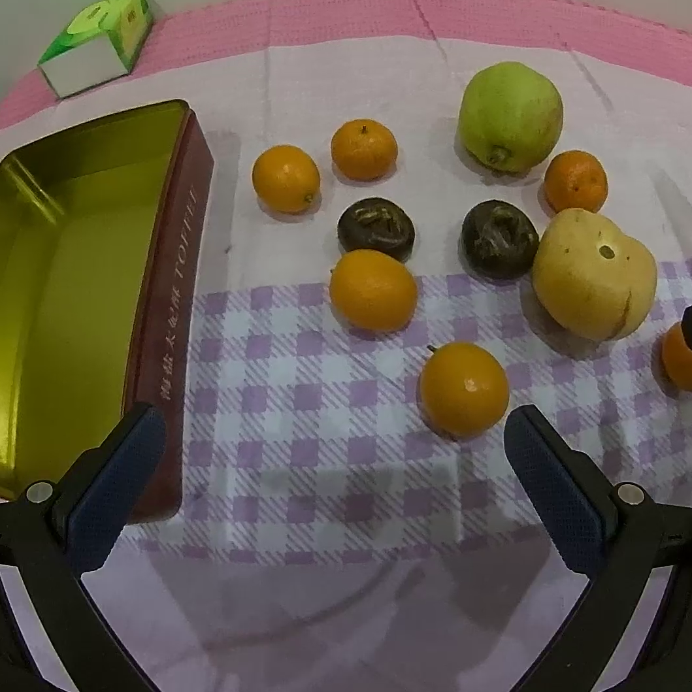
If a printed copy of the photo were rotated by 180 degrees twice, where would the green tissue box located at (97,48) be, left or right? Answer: left
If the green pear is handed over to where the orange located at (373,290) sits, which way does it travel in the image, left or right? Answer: left
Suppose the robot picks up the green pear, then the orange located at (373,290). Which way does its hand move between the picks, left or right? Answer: left
